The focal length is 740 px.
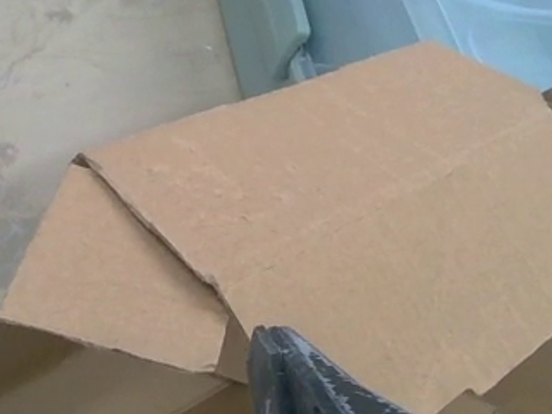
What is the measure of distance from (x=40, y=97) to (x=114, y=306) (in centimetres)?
40.4

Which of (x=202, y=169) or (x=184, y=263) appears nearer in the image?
(x=184, y=263)

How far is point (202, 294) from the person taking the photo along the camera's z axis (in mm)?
220

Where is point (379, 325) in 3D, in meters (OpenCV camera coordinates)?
(0.030, 0.036, 0.230)

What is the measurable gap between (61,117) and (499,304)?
1.350 feet

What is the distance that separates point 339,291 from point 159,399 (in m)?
0.284

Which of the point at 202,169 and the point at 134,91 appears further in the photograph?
the point at 134,91

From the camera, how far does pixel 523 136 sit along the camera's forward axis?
0.976 ft

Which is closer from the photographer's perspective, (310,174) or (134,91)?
(310,174)

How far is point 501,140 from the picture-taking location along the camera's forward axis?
11.50 inches

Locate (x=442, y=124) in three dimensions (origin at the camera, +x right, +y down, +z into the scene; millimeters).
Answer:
(61, -31, 292)

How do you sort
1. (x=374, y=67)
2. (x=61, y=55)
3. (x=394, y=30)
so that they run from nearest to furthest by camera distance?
1. (x=374, y=67)
2. (x=394, y=30)
3. (x=61, y=55)

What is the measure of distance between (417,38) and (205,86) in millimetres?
246

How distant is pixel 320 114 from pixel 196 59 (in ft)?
1.324

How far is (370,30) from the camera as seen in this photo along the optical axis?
491mm

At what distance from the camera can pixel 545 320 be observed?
0.837ft

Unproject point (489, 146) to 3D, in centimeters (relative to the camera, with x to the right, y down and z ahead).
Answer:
(7.7, -2.2, 28.8)

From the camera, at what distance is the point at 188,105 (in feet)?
2.060

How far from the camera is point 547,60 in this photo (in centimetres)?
47.2

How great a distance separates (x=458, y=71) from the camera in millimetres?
321

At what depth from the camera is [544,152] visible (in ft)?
0.972

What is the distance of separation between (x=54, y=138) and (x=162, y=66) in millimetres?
132

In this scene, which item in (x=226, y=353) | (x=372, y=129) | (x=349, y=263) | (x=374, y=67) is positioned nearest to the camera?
(x=226, y=353)
